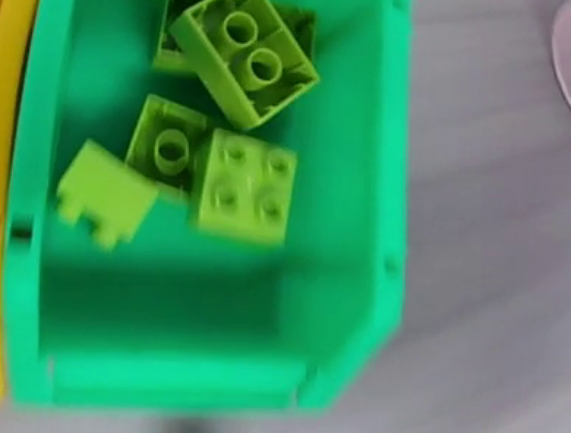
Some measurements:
Prompt: Is the green bin at pixel x=353, y=141 more distant from the camera than 13 cm? Write 1 for yes and 0 for no.
Response: 1

Prompt: Estimate depth: pixel x=467, y=275. I need it in centimeters.
Response: Pixel x=467, y=275 sits about 30 cm away.

Prompt: Compare pixel x=16, y=383 with pixel x=226, y=122: which one is closer to the camera?
Response: I'd say pixel x=16, y=383.

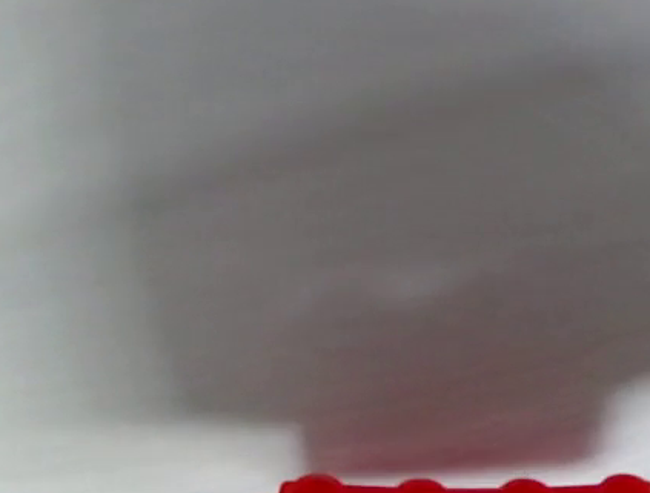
Prompt: Is pixel x=43, y=178 more distant from the camera than 20 cm? Write 1 for yes and 0 for no.
Response: 0

Prompt: Estimate depth: pixel x=291, y=452. I need it in centimeters.
Response: Pixel x=291, y=452 sits about 11 cm away.

Prompt: Compare pixel x=197, y=447 with pixel x=343, y=151: which one is closer to the camera?
Response: I'd say pixel x=343, y=151.

